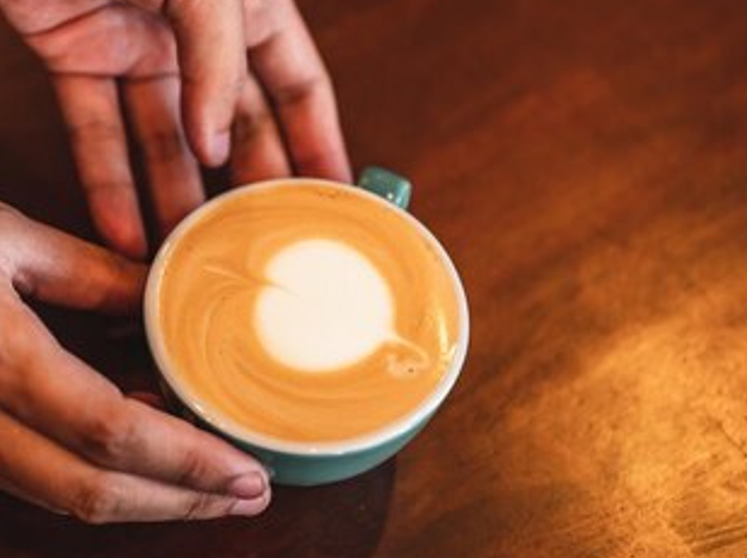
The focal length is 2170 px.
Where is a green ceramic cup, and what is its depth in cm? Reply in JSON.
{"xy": [305, 452], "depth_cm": 62.1}
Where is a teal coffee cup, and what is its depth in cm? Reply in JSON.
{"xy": [298, 390], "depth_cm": 64.6}
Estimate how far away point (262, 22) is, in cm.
74.7
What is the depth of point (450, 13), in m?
0.779
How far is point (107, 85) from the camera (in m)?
0.755
